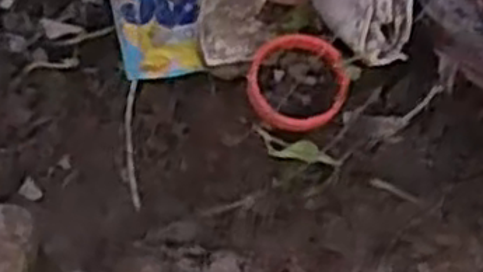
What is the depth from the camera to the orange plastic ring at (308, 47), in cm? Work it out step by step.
Edges: (246, 81), (351, 81)
Real size across the line of sight ≈ 8.1 cm
Apparent size = 351 − 246 = 105 px
Focal length ≈ 940 px
Depth = focal length × real size / apparent size = 940 × 8.1 / 105 = 72.5 cm
